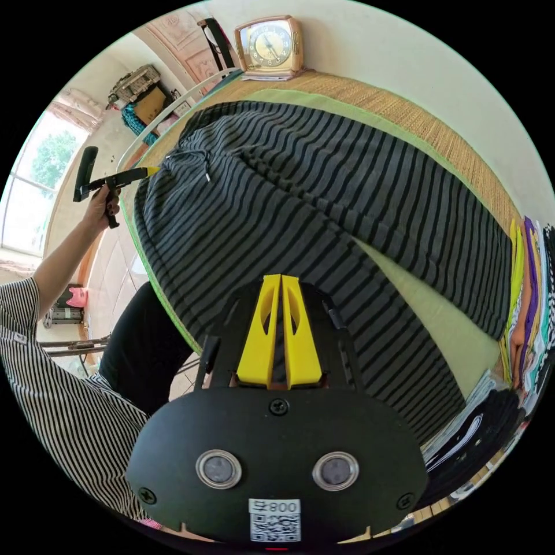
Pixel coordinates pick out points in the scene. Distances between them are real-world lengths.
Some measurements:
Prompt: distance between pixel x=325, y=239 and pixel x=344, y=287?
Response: 7.8 centimetres

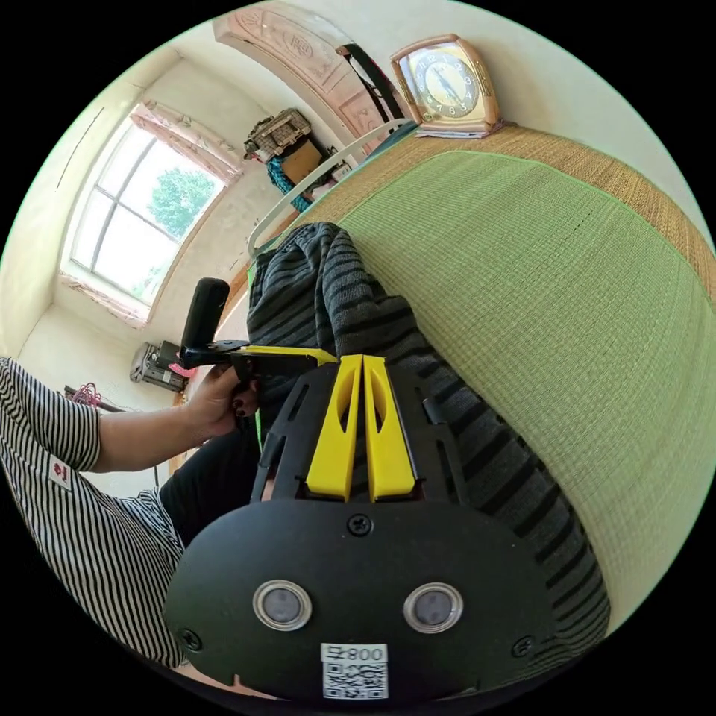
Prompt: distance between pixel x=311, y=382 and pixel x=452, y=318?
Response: 18.8 centimetres

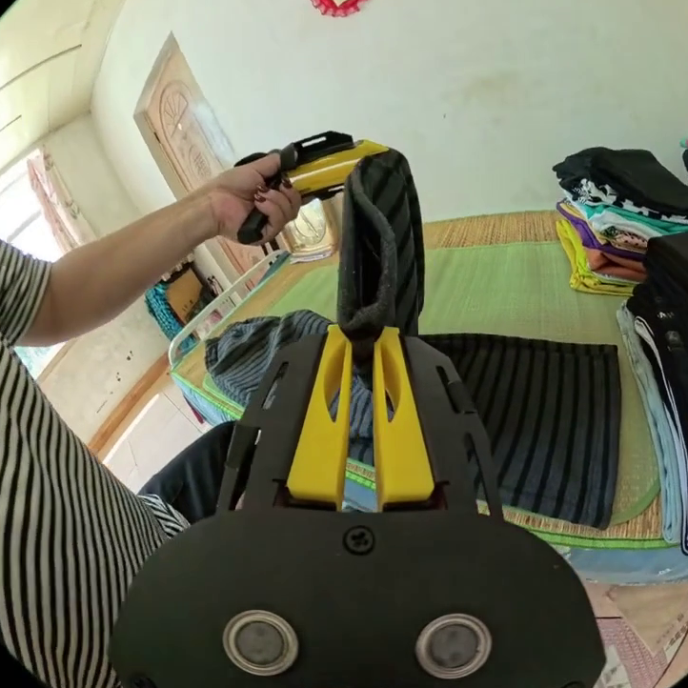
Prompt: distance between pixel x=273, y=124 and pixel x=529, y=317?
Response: 136.9 centimetres

